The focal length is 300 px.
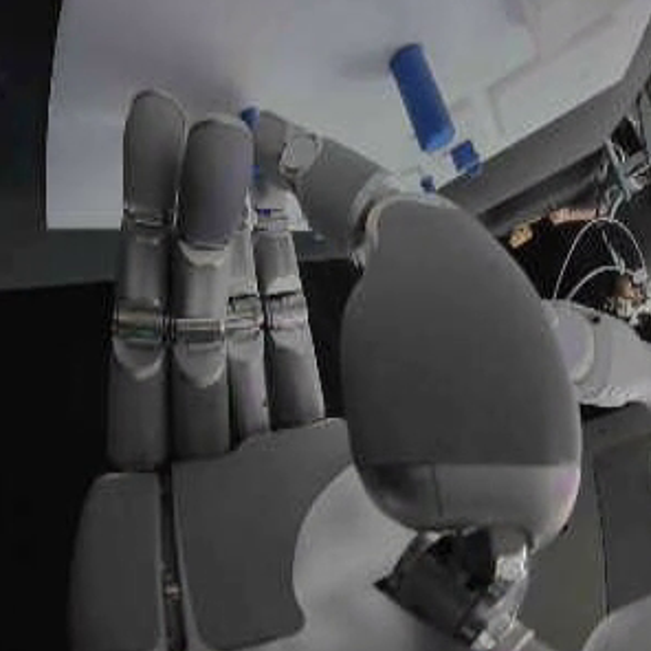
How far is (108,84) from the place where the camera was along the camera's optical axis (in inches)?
2.92

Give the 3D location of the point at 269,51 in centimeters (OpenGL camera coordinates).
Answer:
(-2.2, 8.5, -9.3)

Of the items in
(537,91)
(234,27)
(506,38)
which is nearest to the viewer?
(234,27)

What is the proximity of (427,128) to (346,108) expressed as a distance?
0.206 ft

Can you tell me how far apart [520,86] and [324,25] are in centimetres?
17.5

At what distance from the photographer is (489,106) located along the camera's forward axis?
18.3 cm

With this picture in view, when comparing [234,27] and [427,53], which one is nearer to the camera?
[234,27]

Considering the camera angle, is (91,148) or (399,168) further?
(399,168)

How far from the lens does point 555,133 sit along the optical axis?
0.298 meters

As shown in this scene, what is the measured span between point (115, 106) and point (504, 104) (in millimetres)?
261

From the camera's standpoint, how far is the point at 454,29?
4.18 inches

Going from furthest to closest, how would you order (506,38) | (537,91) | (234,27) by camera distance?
(537,91), (506,38), (234,27)

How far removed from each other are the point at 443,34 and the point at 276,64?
8.5cm

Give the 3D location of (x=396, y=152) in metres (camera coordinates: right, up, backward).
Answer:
(0.059, 0.111, -0.218)

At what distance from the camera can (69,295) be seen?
0.776ft

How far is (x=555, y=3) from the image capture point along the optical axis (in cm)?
8.9

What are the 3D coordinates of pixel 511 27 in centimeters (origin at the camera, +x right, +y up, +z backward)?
(10.6, 12.5, -10.8)

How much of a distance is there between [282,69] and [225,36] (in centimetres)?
3.0

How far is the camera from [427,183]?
0.261 metres

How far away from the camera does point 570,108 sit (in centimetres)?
22.4

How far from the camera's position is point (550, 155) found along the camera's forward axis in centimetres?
39.0

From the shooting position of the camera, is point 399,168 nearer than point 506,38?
No

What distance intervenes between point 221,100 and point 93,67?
0.056 metres
